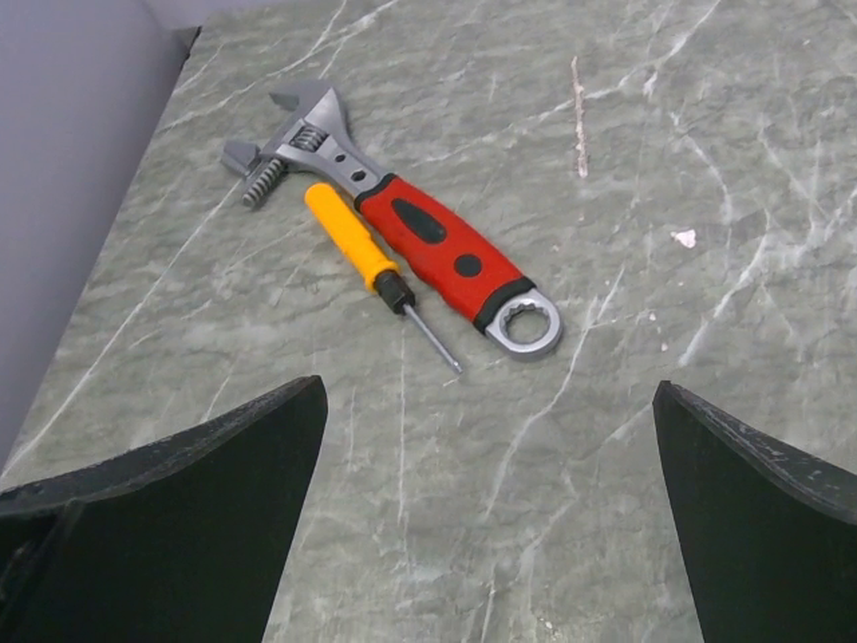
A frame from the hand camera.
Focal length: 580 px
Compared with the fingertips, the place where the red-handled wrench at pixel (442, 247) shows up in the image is higher.
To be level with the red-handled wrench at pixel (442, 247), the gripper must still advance 12.4 centimetres.
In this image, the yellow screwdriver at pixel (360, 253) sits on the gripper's left.
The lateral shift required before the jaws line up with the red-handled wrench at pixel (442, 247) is 2.8 centimetres left.
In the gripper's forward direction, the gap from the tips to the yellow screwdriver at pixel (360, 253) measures 12.5 centimetres.
